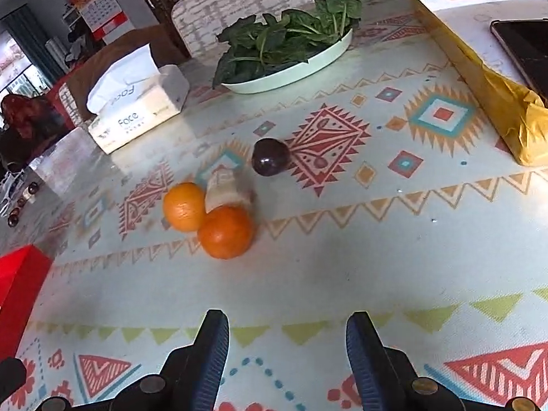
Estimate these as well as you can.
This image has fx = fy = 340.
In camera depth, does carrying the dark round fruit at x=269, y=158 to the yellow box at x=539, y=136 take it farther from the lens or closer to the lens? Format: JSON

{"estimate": "closer"}

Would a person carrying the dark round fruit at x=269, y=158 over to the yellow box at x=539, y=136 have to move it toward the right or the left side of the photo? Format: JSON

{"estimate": "right"}

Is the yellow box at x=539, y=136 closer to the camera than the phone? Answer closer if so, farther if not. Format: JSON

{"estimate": "closer"}

